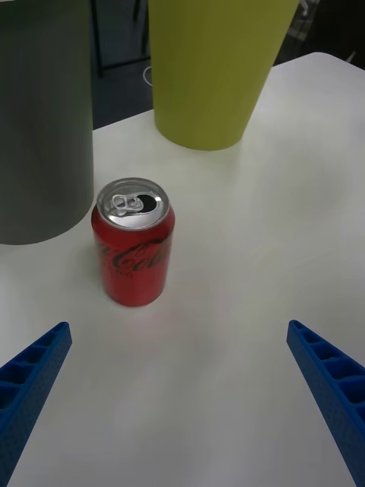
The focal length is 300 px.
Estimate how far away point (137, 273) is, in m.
0.244
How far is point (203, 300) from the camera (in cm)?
31.7
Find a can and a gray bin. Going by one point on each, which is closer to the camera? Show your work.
Can: at (132, 229), depth ~ 20.9 cm
Gray bin: at (46, 119), depth ~ 24.2 cm
Depths: 20.9 < 24.2
Answer: can
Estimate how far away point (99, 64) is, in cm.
196.2
